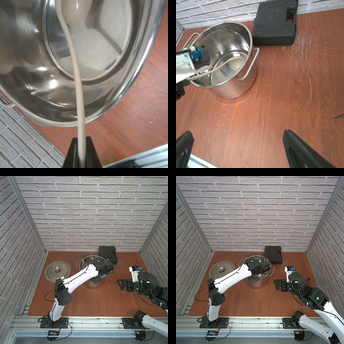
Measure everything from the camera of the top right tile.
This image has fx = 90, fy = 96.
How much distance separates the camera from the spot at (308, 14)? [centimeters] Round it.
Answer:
53
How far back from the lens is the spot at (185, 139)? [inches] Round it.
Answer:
3
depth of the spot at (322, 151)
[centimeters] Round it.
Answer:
33
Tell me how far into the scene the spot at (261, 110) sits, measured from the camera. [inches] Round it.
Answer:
15
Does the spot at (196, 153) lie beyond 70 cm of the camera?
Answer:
no
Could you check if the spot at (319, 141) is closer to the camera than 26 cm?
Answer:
no
